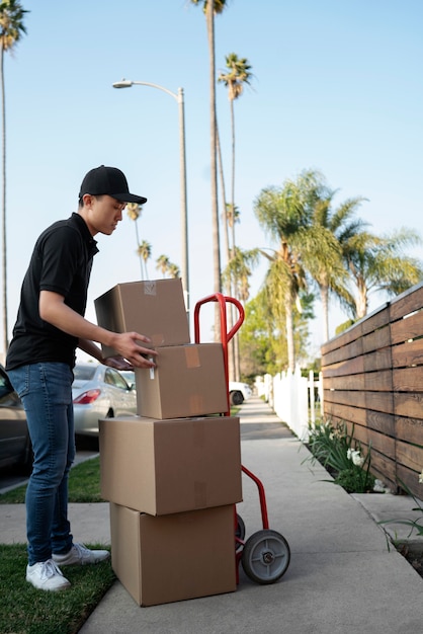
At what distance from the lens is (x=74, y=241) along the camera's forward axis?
11.8 feet

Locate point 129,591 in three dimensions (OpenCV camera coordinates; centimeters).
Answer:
(-42, 139, 364)

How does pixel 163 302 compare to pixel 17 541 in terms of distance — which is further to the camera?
pixel 17 541

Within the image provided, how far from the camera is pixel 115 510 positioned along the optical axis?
3.87 metres

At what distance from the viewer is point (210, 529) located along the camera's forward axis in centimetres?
357

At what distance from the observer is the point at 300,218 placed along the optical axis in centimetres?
2831

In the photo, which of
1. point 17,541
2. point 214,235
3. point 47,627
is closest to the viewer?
point 47,627

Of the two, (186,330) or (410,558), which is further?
(410,558)

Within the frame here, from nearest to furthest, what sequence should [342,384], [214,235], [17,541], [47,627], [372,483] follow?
[47,627] < [17,541] < [372,483] < [342,384] < [214,235]

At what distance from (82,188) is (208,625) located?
2.24m

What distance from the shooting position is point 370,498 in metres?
5.79

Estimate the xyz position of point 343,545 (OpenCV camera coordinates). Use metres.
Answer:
(0.81, 1.41, 4.43)

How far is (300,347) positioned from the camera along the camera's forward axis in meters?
66.9

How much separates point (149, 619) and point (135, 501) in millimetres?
536

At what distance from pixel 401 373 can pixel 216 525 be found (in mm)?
2352

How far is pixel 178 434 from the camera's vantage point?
342 centimetres

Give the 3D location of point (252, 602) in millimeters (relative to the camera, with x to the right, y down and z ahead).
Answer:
(198, 1374, 3471)

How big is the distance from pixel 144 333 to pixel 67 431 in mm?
706

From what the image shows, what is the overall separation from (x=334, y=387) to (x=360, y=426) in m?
2.26

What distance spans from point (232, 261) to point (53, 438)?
24060 mm

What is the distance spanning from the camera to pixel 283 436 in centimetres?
1252

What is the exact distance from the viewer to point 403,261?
103ft
